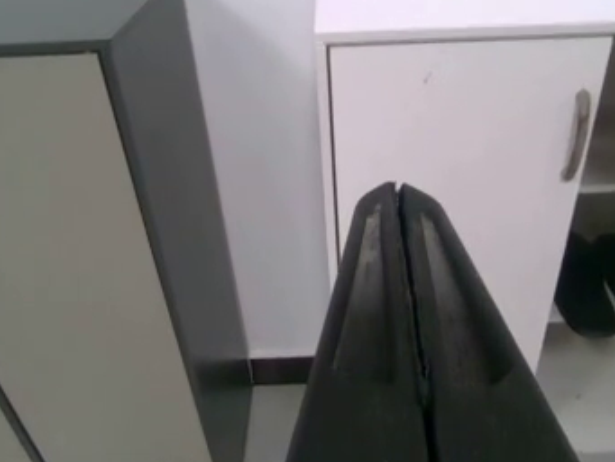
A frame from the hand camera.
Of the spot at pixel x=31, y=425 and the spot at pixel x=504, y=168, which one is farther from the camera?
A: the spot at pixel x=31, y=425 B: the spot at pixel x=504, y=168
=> A
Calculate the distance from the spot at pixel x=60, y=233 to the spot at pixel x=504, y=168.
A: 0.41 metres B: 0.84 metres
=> A
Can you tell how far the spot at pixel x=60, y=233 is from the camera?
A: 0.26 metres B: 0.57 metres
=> B
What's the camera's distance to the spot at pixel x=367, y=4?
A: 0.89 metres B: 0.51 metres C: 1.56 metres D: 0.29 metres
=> B
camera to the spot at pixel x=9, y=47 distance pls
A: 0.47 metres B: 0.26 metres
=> A
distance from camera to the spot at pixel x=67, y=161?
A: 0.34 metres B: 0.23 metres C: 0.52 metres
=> C
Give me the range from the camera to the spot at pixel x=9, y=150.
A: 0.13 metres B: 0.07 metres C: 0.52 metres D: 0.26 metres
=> C
